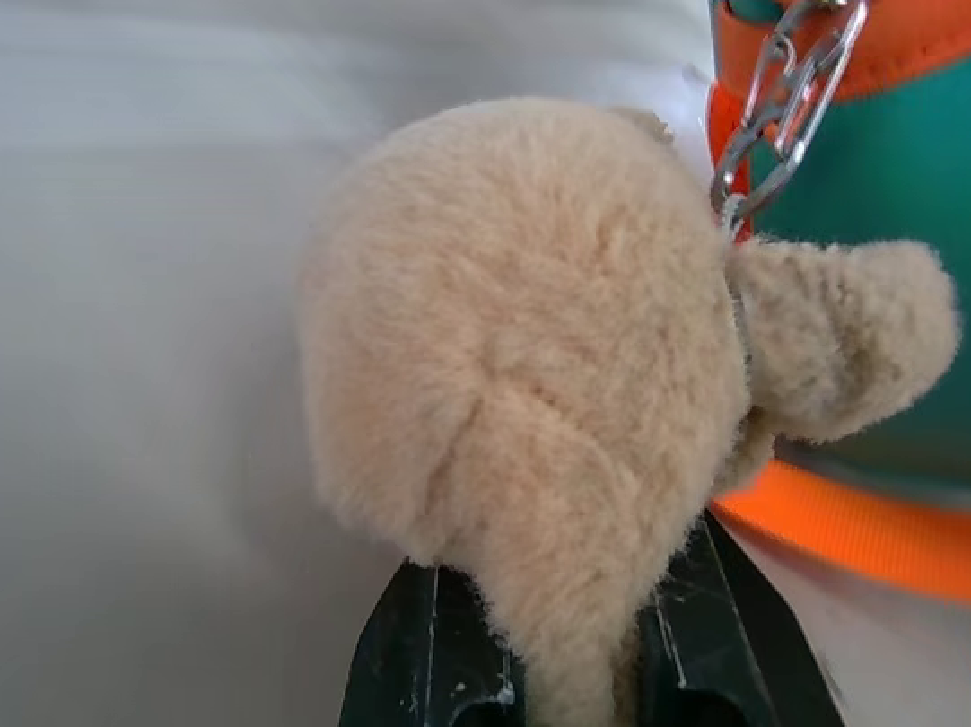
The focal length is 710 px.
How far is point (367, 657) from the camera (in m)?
0.060
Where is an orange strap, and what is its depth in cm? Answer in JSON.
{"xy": [898, 528], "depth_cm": 13.6}
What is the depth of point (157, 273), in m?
0.127
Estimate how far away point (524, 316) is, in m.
0.064
